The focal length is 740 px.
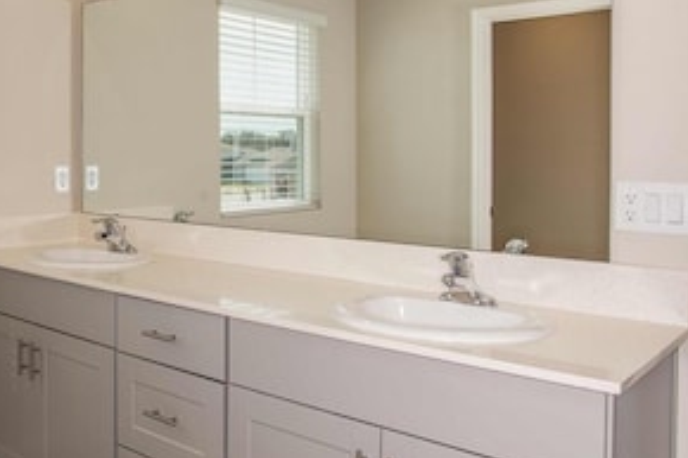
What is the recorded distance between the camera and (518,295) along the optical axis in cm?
203

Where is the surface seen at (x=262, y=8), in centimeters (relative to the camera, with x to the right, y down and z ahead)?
(-28, -76, 246)

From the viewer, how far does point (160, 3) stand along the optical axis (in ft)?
8.99

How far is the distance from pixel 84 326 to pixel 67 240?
90 centimetres

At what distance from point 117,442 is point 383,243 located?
0.98 m

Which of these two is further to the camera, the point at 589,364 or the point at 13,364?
the point at 13,364

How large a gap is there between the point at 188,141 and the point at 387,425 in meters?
1.49

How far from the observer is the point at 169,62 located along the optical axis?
9.09 ft

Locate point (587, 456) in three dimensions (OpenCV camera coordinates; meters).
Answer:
(0.42, 0.40, 1.43)

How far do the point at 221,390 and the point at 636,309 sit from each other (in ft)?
3.33

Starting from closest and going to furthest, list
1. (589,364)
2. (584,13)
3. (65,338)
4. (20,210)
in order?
1. (589,364)
2. (584,13)
3. (65,338)
4. (20,210)

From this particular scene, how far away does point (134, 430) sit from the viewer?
213cm

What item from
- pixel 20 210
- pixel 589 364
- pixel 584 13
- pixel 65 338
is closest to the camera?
pixel 589 364

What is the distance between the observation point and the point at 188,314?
77.7 inches

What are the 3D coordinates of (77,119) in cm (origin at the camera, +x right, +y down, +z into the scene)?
(-114, -47, 301)

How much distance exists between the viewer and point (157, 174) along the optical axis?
2833 mm

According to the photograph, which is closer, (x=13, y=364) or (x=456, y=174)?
(x=456, y=174)

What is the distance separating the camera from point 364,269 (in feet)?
7.50

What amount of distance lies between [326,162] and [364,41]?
40 centimetres

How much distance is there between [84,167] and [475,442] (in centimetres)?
211

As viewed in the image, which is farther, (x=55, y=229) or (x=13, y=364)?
(x=55, y=229)

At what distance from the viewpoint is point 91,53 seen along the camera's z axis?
2.95m

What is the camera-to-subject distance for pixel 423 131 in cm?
218
